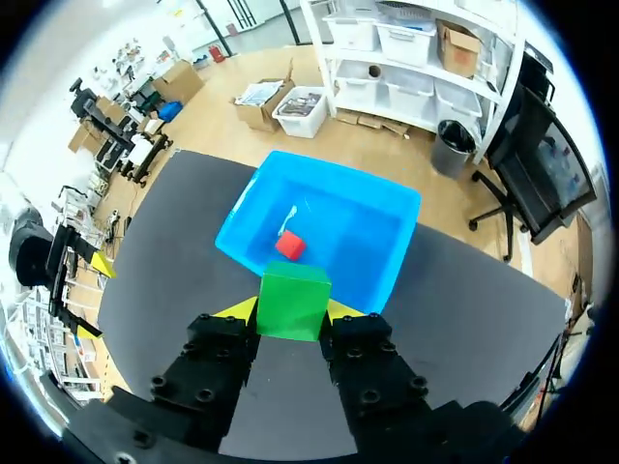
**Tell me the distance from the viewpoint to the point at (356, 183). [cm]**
26.0

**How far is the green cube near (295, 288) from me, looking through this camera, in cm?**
9.5

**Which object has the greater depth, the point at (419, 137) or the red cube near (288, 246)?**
point at (419, 137)

